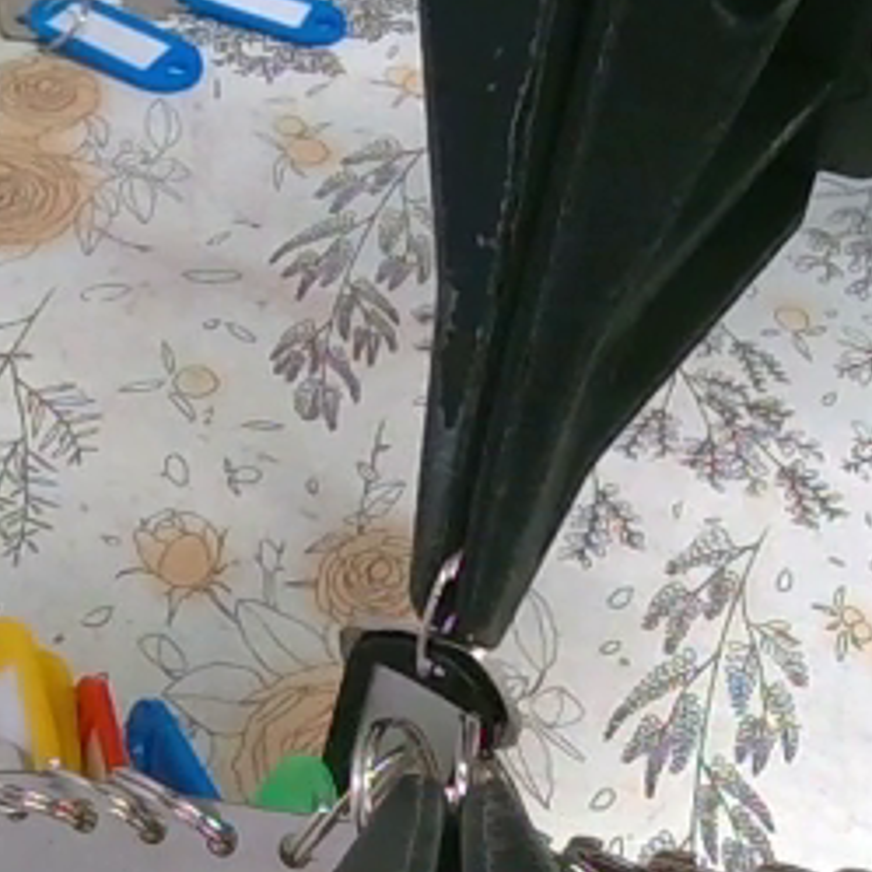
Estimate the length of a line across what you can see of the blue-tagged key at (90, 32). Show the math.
Actual size ≈ 4.7 cm
Edges: (31, 9), (200, 75)
Size in the image = √((200 − 31)² + (75 − 9)²) = 181 px
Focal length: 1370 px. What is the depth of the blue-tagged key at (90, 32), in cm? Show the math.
Distance = focal length × actual size / size in the image = 1370 × 4.7 / 181 = 35.6 cm
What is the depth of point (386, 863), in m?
0.12
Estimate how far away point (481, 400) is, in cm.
14.9
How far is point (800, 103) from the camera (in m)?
0.16
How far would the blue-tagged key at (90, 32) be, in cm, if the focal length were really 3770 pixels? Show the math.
Distance = focal length × actual size / size in the image = 3770 × 4.7 / 181 = 97.9 cm
